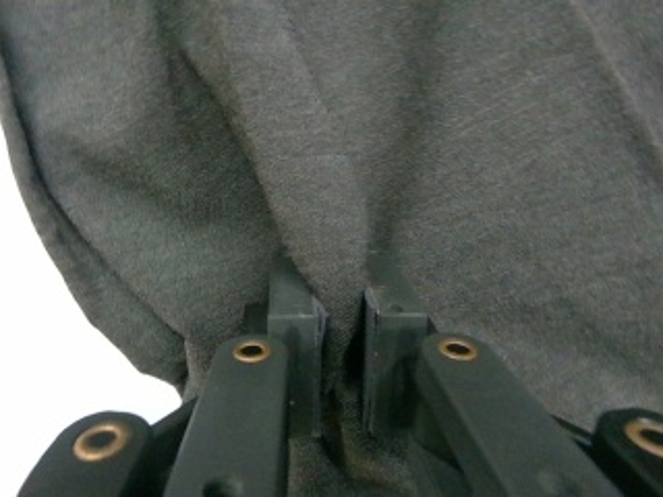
Estimate depth: point (x=593, y=274). Report lengths in cm. No need to be exact.
Answer: 14 cm
Which one's nearer, point (x=545, y=431) or point (x=218, y=119)?
Answer: Point (x=545, y=431)
the depth at point (x=562, y=344), in cm? No need to be exact.
Answer: 14 cm
What's the z-distance of point (x=168, y=257) from the camera, in cm? No need to be exact.
Answer: 11 cm
What's the depth to point (x=556, y=110), in cm? No need to be exact.
Answer: 14 cm
How far does point (x=502, y=261) lie from the point of view of this shot, in cm? No need to be exact.
Answer: 14 cm
